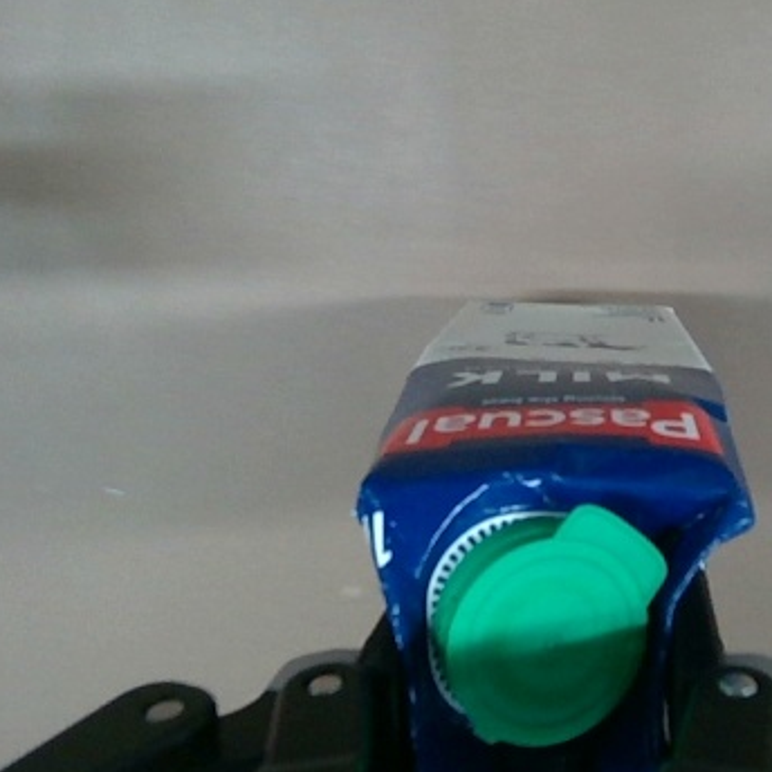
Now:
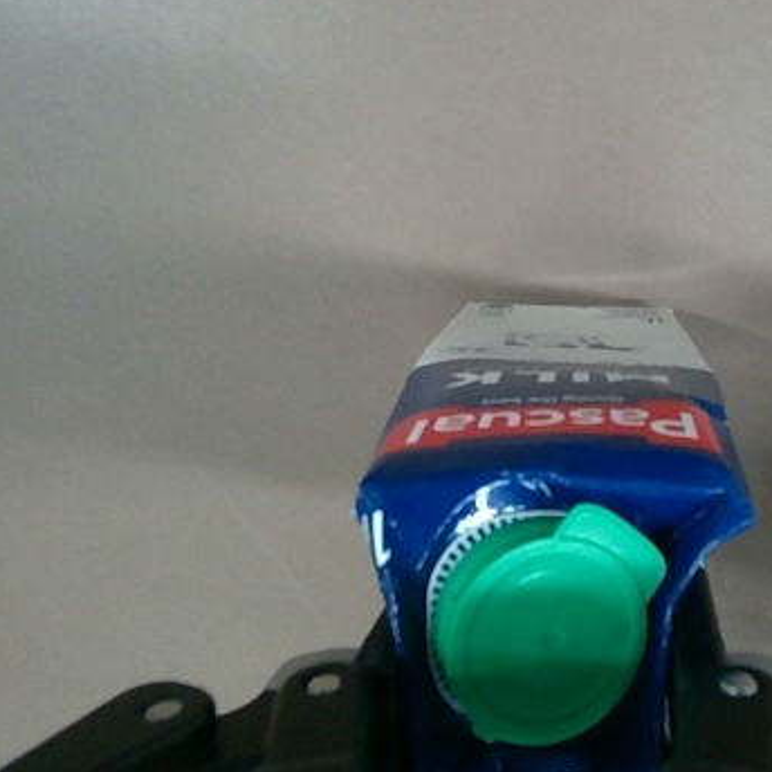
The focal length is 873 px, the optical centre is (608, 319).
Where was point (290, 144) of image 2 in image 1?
out of view
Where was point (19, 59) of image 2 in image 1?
[757, 354]
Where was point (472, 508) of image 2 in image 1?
moved
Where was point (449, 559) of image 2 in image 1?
moved
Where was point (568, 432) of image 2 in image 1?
moved
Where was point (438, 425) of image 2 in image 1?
moved
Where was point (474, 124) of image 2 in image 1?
out of view
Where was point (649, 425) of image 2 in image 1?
moved
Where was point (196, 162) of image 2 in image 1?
out of view
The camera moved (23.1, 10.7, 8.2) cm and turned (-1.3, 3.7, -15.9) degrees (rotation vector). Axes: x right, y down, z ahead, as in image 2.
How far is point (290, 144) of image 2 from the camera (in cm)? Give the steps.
Same point in image 1: out of view, so can't triangulate
Estimated depth ≈ 30.0 cm
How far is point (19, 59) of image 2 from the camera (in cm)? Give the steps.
Same point in image 1: (757, 354)
Lens distortion: too large to triangulate
Estimated depth ≈ 28.9 cm
